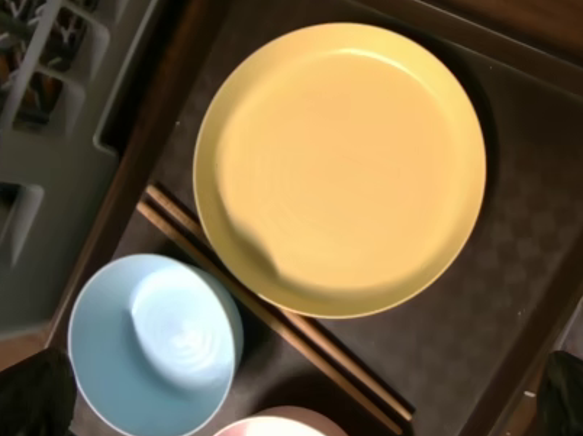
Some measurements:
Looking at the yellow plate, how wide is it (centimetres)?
18.6cm.
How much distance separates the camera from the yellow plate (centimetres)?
31.2cm.
